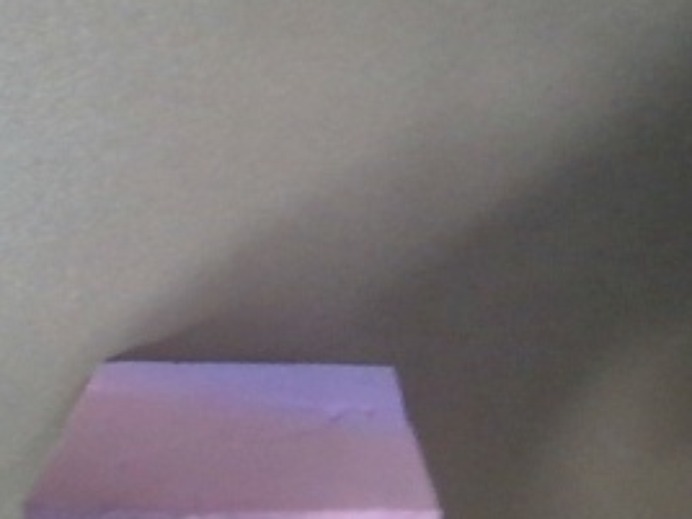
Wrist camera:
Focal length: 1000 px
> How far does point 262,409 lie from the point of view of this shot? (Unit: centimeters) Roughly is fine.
18 centimeters
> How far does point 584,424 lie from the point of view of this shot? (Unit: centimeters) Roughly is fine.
21 centimeters
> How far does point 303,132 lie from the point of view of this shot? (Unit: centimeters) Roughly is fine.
19 centimeters
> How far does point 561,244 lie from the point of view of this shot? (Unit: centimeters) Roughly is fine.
20 centimeters
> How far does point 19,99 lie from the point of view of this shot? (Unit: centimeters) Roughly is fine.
19 centimeters
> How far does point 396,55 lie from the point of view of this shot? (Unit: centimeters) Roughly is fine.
19 centimeters
